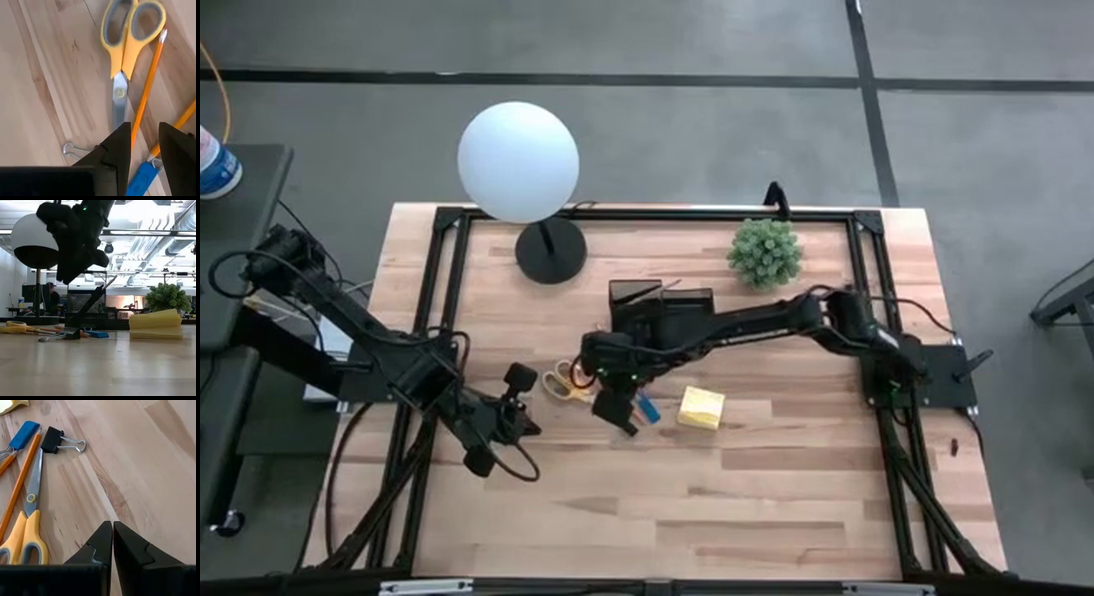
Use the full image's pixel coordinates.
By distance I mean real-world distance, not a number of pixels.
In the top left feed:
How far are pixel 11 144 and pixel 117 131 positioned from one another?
19.0 cm

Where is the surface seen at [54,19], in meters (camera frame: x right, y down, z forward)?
(-0.052, -0.096, 0.231)

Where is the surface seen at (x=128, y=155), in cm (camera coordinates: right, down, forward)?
(1.5, 2.8, 8.6)

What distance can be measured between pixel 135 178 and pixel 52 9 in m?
0.222

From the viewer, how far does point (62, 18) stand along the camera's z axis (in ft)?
0.748

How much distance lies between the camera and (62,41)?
22.7 centimetres

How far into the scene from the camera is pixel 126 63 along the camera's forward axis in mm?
188

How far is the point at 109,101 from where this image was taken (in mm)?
203

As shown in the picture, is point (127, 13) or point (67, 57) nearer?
point (127, 13)

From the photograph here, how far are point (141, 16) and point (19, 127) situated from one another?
0.642 ft

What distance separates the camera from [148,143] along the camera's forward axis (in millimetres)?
186

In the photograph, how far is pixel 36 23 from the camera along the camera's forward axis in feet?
0.781

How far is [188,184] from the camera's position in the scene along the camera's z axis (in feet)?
0.197

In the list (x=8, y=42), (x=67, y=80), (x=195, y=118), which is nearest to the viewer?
(x=195, y=118)

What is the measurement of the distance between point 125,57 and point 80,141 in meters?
0.107

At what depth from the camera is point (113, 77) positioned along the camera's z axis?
0.194 meters

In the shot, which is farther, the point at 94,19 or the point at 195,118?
the point at 94,19
